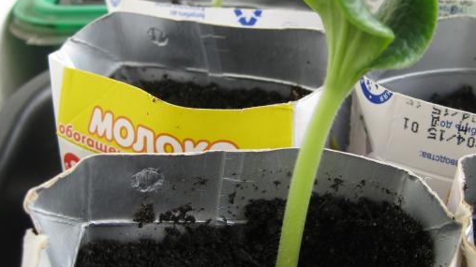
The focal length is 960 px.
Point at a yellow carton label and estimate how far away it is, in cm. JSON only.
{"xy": [160, 121], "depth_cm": 28.6}
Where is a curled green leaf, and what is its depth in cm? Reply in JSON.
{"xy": [408, 13], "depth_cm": 22.8}
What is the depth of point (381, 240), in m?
0.263
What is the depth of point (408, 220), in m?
0.261
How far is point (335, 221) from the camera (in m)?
0.266
